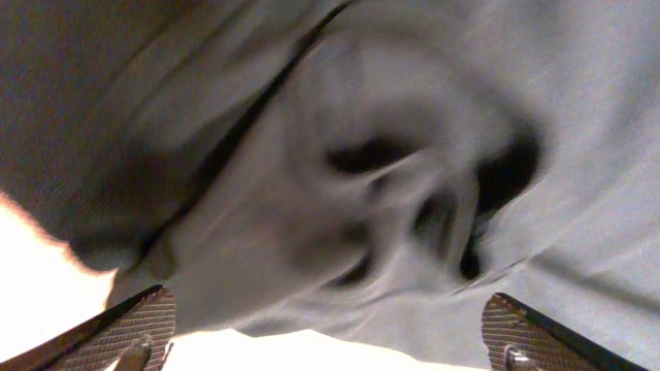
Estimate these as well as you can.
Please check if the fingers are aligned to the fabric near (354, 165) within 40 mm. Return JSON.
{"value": true}

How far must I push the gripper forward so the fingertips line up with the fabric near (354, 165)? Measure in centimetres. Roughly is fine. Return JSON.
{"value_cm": 7}

